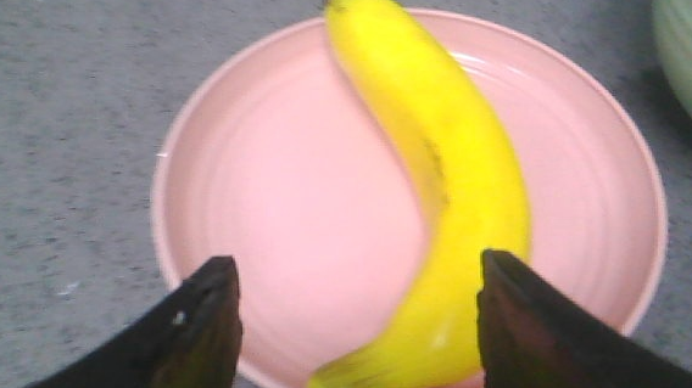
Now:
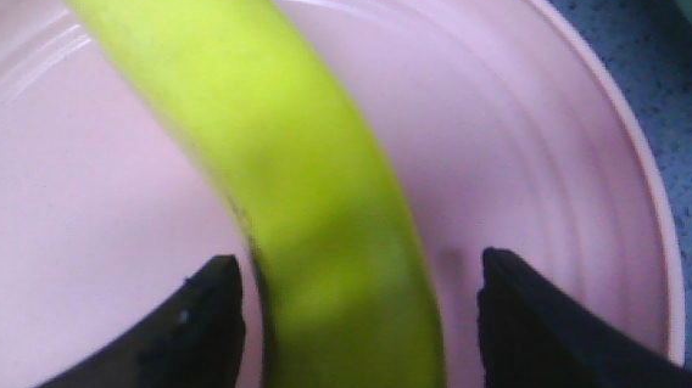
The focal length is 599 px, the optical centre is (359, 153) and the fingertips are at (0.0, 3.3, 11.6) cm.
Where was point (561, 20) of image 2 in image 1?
[620, 108]
